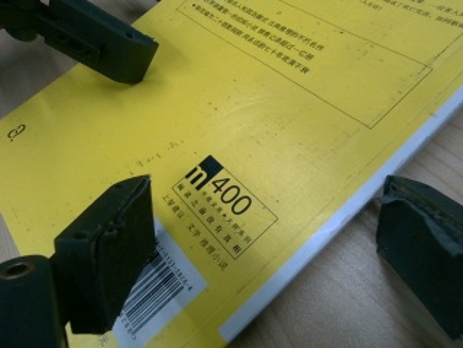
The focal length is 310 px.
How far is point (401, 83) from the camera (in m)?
0.137
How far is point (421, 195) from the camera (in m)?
0.080
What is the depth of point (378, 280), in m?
0.110
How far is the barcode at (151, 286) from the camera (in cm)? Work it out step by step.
Actual size: about 2.5 cm
Endpoints: (124, 312), (171, 268)
Size in pixels = sqrt((171 - 124)^2 + (312 - 268)^2) = 64 px
Depth = focal length * actual size / size in pixels = 310 * 2.5 / 64 = 12.1 cm
